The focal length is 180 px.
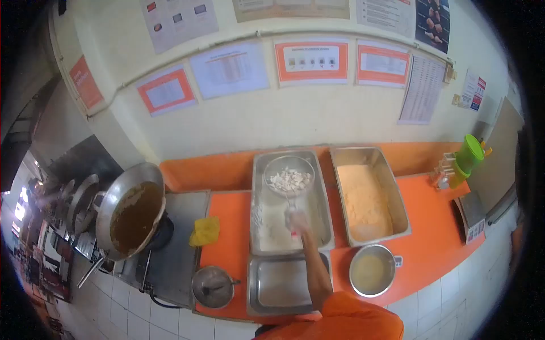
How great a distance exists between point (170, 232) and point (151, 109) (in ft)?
2.16

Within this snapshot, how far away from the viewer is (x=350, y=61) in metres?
0.53

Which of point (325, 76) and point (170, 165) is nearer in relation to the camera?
point (325, 76)

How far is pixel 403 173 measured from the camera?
2.606ft

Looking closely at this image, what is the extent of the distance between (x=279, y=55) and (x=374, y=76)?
41.9cm

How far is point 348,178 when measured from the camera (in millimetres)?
848

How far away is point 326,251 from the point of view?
58.7cm

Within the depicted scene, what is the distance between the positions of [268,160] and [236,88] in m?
0.38

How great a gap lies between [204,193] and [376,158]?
1021mm

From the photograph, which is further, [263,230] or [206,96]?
[263,230]

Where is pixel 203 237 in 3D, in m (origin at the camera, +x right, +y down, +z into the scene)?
(-0.286, 0.342, 0.788)

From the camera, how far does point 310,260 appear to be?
0.49m

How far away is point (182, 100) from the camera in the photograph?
0.71 m

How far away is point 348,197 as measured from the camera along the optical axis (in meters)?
0.81

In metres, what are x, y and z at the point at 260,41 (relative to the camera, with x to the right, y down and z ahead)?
(-0.004, -0.465, 0.508)

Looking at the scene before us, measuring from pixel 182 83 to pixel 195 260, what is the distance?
828mm

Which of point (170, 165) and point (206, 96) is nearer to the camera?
point (206, 96)

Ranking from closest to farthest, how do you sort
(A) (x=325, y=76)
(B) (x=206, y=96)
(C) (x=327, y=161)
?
(A) (x=325, y=76) < (B) (x=206, y=96) < (C) (x=327, y=161)

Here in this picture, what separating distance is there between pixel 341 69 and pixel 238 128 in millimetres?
554

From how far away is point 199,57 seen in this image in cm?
54.5

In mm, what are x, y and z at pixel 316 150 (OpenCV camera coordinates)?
(306, -103, 933)

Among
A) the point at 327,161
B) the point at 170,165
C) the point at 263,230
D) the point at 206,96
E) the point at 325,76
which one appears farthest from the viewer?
the point at 170,165

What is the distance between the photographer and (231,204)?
37.04 inches
